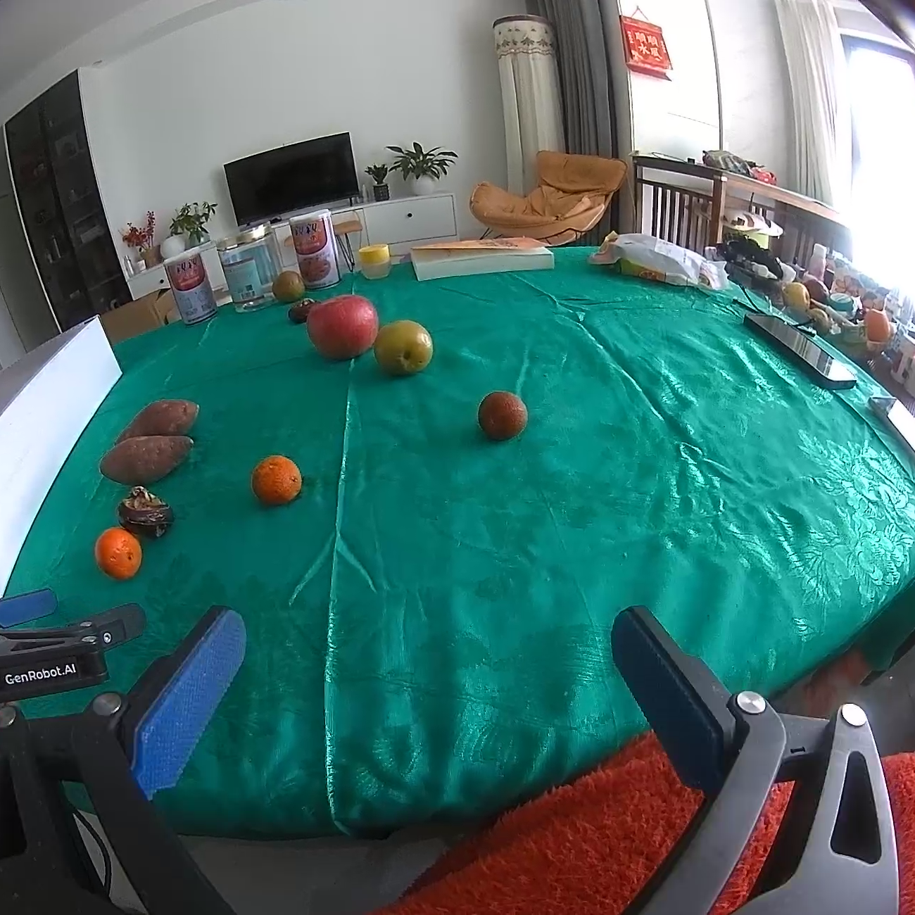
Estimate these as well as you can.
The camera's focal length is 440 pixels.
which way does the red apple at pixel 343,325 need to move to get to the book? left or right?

Right

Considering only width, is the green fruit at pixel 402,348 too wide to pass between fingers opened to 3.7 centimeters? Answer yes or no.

Yes

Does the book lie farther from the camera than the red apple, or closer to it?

Farther

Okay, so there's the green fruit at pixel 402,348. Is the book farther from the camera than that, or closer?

Farther

